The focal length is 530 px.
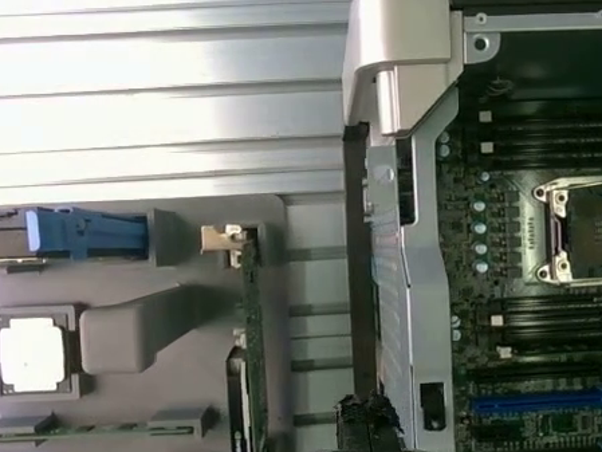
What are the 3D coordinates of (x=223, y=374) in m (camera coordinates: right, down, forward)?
(-0.055, 0.106, 0.374)

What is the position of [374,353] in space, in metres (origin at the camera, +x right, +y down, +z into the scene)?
(0.051, 0.088, 0.355)

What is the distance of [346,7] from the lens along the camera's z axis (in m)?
0.38

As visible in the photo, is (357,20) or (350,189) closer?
(357,20)

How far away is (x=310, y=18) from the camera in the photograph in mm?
382

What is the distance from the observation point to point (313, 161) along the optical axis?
1.245 ft

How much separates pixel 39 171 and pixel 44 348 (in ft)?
0.41

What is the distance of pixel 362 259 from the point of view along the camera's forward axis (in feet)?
1.17

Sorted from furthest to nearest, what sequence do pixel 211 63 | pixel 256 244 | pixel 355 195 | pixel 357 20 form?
1. pixel 211 63
2. pixel 355 195
3. pixel 256 244
4. pixel 357 20

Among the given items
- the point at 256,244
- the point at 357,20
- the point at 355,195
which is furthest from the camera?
the point at 355,195

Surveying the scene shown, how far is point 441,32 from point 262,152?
19.4 cm

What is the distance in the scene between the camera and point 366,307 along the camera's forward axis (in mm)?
356

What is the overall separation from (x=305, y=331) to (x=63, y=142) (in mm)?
218

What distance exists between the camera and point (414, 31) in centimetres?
20.9

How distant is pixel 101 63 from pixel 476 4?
27.9 cm

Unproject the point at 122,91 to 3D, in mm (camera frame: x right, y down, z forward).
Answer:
(-125, -94, 389)

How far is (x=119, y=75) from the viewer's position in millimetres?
389

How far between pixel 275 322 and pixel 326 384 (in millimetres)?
58

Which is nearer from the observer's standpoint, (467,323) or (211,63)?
(467,323)

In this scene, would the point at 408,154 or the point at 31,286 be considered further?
the point at 31,286

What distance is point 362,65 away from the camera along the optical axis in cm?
21.6

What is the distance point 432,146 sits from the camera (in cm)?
22.3

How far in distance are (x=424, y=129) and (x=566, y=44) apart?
77 millimetres
